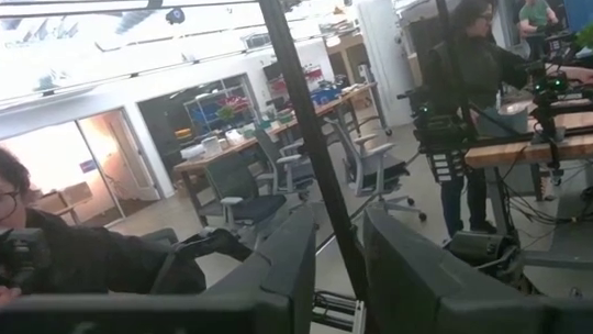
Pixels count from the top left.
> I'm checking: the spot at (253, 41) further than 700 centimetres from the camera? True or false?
false
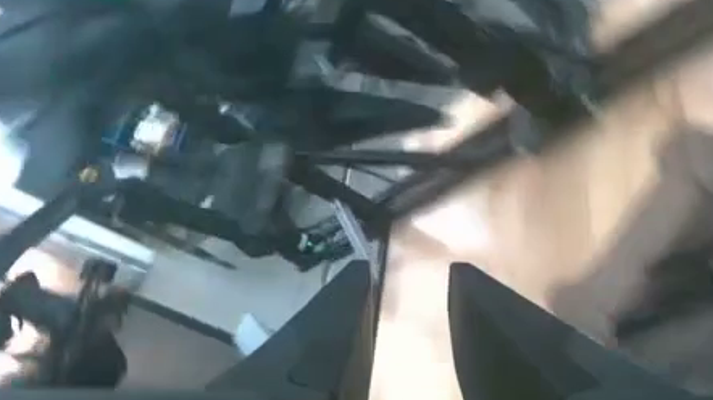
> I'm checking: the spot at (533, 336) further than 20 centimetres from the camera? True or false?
false
